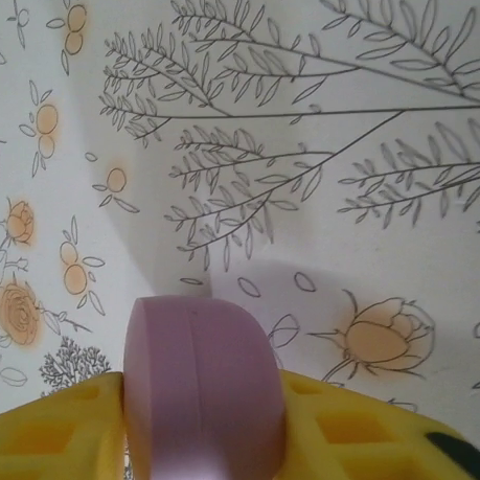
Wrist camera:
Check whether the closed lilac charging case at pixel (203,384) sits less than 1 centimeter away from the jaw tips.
no
